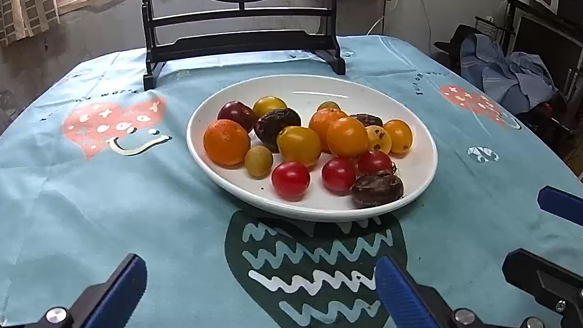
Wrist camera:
- Need depth of the small red tomato at column 292, row 178 from the camera. Measure in mm.
- 226 millimeters
- To pick up the small red tomato at column 292, row 178, how wide is it across, in mm?
- 30 millimeters
- distance from camera to the white plate at column 302, row 93, in mm?
- 375 millimeters
